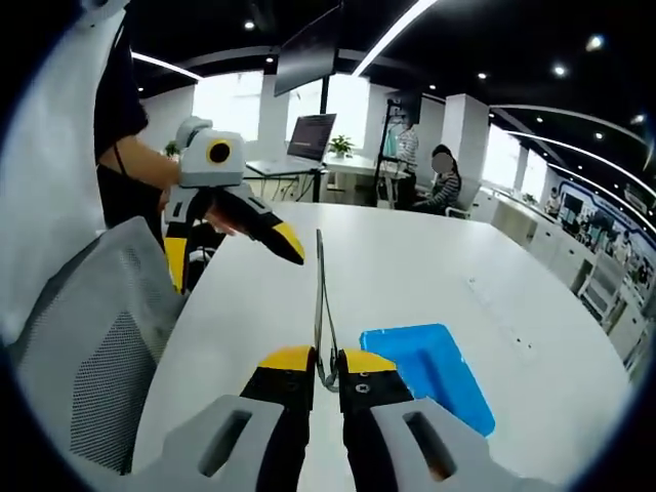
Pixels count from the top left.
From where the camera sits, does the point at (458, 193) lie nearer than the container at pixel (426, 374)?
No.
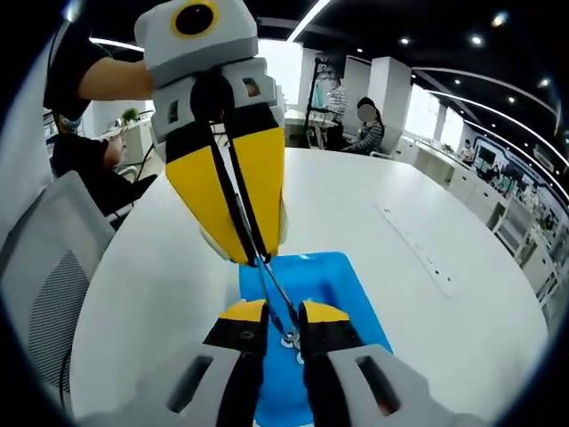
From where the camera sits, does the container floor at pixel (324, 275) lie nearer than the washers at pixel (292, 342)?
No.
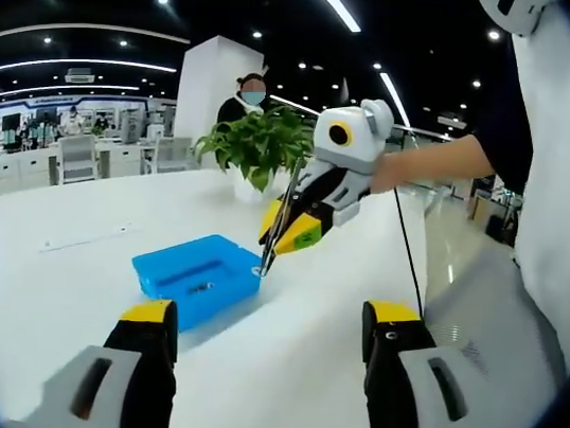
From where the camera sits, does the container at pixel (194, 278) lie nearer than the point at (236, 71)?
Yes.
